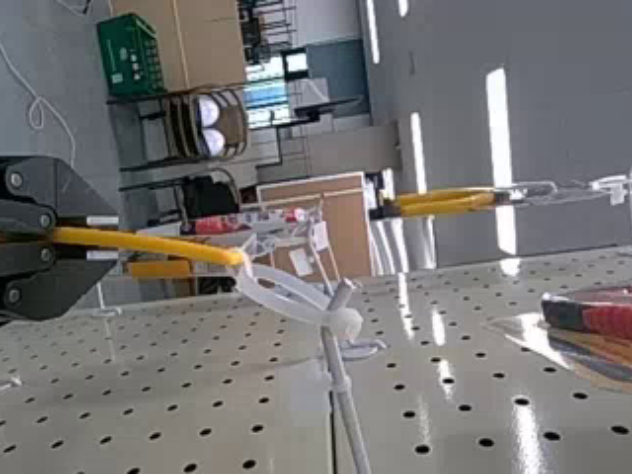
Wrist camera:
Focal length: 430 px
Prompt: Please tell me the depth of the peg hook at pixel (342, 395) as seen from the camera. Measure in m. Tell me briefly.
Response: The estimated depth of the peg hook at pixel (342, 395) from the camera is 0.13 m.

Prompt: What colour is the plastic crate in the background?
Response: Green

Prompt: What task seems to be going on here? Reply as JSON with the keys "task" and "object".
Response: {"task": "hanging an item on a pegboard hook or taking it off", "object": "yellow item with a clear plastic loop"}

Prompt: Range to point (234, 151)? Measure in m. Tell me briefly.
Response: Point (234, 151) appears at a camera distance of 3.32 m.

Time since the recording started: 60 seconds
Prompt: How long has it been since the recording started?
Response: 60 seconds

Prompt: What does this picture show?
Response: A sideways view of a room with a pegboard panel, where a black gripper is near a metal hook with a yellow-and-clear item by it, and other packaged items and furniture are around.

